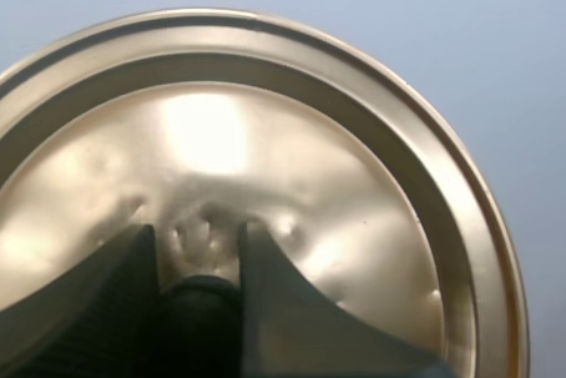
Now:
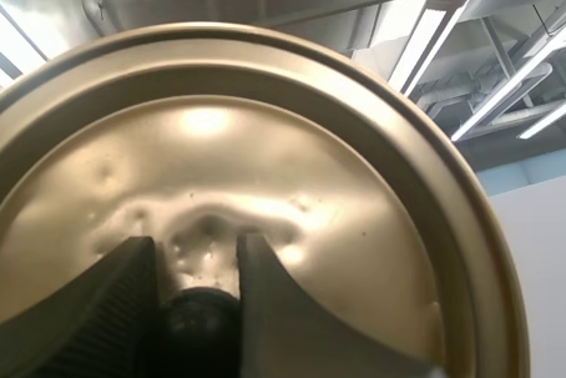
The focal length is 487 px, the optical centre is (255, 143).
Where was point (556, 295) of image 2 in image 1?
[454, 12]
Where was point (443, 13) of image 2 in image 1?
out of view
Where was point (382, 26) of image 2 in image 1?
out of view
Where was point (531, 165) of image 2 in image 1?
out of view
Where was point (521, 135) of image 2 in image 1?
out of view
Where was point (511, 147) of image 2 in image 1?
out of view
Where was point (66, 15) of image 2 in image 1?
out of view
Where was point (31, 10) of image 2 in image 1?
out of view
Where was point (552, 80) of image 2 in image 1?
out of view
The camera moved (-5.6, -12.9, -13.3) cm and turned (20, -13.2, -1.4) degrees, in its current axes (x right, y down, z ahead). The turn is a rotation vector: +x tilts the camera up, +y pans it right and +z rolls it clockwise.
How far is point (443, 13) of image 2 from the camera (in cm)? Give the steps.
Match in image 1: out of view, so can't triangulate
Depth by eye ≈ 212.4 cm
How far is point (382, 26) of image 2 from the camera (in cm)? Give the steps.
Match in image 1: out of view, so can't triangulate
Depth by eye ≈ 241.9 cm
